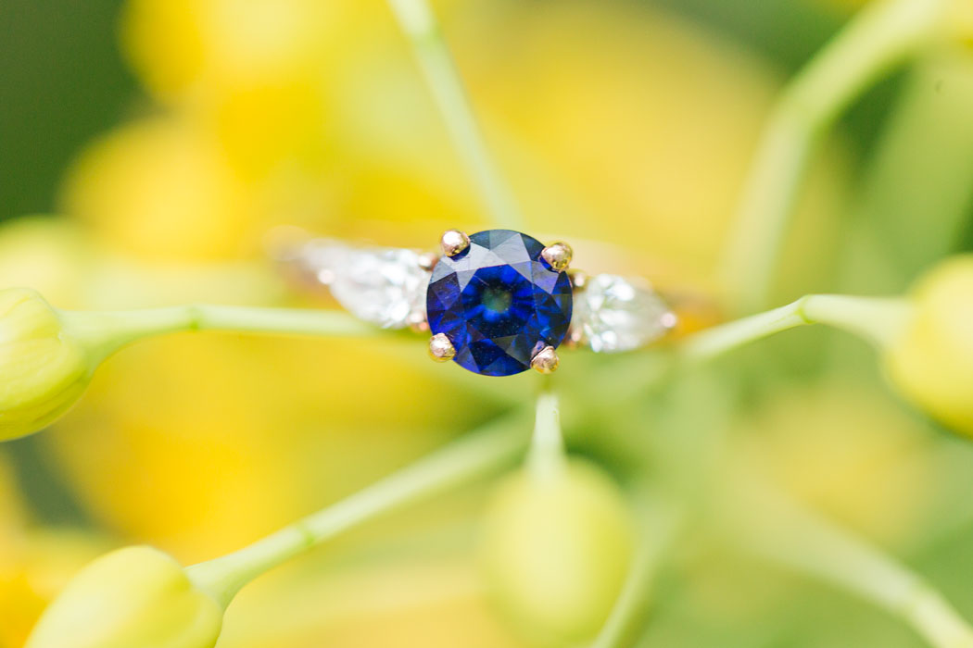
Estimate depth: the engagement ring. [mm]

66 mm

From the camera, how far is the white diamond side stone at pixel (x=620, y=314)? [mm]

70 mm

depth of the green stem at pixel (x=365, y=506)
[mm]

67 mm

From the camera, how far is the blue sapphire gemstone at pixel (x=499, y=303)? [mm]

66 mm

